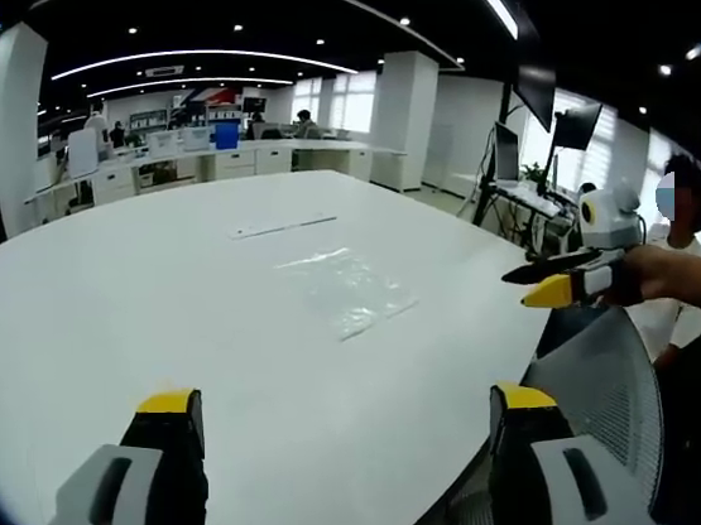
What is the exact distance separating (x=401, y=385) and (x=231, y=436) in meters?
0.20

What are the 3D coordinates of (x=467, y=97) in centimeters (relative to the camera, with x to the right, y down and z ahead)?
(224.3, -312.6, 402.4)

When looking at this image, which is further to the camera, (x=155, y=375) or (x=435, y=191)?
(x=435, y=191)

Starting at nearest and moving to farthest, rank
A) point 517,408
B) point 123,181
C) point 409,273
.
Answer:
point 517,408 → point 409,273 → point 123,181

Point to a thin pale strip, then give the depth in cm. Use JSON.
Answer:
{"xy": [284, 227], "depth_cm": 63.6}

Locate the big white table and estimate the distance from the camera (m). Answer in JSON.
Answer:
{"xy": [185, 304], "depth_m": 0.348}

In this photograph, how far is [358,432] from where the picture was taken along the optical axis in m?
0.23

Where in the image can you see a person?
(680,235)

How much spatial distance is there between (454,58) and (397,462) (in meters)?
5.38

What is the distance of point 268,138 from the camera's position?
351.8 cm

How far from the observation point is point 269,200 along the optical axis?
0.83 m

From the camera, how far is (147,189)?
3.21m

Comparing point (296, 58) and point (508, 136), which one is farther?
point (296, 58)

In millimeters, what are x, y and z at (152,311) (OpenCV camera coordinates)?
(-299, 72, 319)

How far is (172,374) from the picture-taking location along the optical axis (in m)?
0.24

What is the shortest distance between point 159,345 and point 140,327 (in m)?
0.05

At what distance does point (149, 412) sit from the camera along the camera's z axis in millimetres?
65

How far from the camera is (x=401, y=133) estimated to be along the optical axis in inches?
164.46

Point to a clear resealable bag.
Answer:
(349, 289)

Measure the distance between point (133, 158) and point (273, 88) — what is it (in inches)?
230.76

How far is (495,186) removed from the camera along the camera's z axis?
2.855 feet
